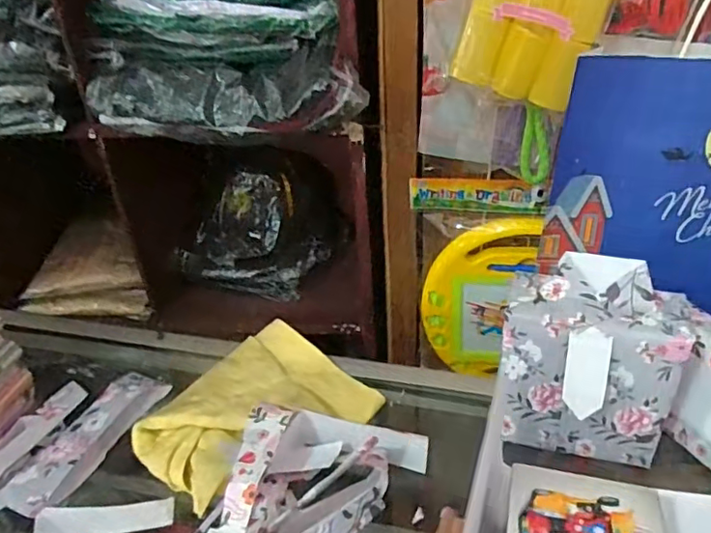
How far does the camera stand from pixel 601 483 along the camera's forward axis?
1.265 feet

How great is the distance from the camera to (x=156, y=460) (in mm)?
489

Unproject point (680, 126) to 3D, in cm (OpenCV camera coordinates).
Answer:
(29.1, -12.5, 48.6)

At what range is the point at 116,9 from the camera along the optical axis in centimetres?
69.9

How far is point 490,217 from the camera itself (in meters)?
0.710

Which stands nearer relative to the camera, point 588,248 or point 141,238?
point 588,248

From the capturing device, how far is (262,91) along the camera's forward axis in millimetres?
654

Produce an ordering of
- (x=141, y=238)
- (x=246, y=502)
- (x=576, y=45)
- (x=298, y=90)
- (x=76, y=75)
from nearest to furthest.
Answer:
(x=246, y=502)
(x=576, y=45)
(x=298, y=90)
(x=76, y=75)
(x=141, y=238)

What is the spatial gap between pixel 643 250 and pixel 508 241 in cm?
20.2

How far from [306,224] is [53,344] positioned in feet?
1.543

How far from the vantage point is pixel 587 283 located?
16.71 inches

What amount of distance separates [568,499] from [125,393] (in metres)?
0.402

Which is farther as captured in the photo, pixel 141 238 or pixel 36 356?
pixel 141 238

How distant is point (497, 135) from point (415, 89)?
110 mm

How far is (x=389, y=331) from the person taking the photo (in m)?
0.861

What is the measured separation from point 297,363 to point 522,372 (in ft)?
0.784

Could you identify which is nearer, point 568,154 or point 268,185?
point 568,154

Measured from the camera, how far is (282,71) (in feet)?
2.125

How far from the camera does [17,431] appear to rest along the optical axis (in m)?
0.515

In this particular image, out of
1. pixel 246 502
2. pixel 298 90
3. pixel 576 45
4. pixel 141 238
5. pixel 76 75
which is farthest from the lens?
pixel 141 238

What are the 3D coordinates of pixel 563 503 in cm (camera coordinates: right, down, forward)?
(13.6, 15.5, 36.0)

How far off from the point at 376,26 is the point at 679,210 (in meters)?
0.372

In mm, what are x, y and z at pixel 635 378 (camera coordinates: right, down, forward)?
(211, 84, 413)
